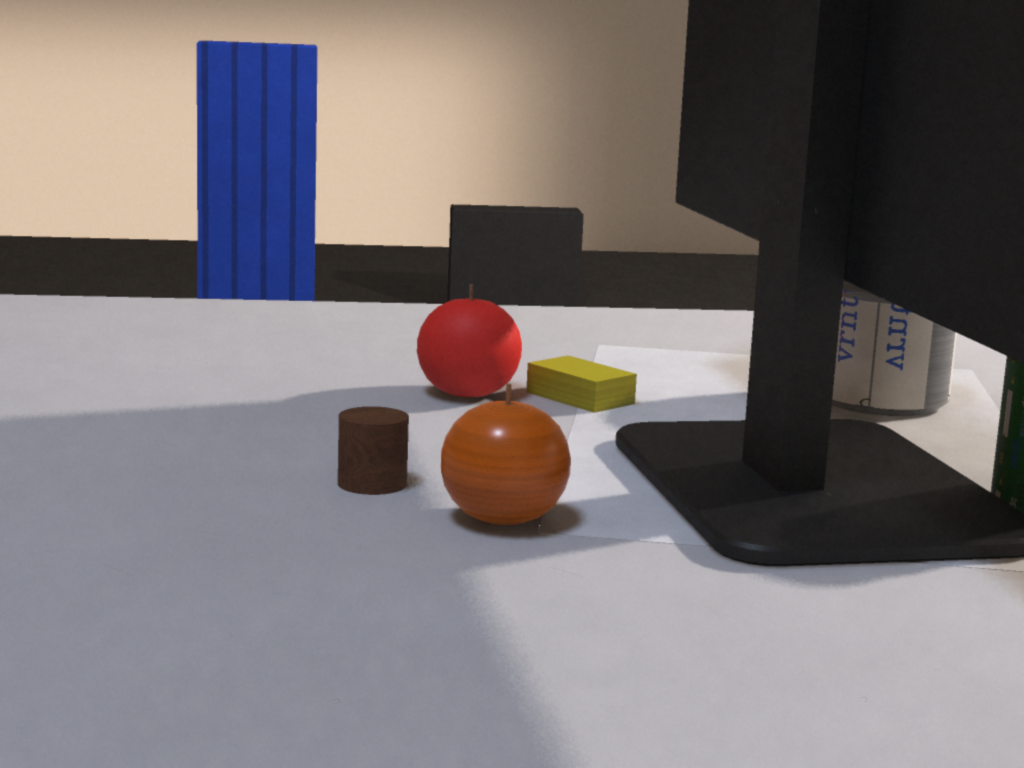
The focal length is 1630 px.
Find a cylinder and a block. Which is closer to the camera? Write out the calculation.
Cylinder: at (373, 450), depth ≈ 82.9 cm
Block: at (581, 383), depth ≈ 101.6 cm
Depths: 82.9 < 101.6
Closer to the camera: cylinder
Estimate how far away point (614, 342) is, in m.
1.213
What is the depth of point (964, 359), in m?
1.207
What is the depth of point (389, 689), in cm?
60.9
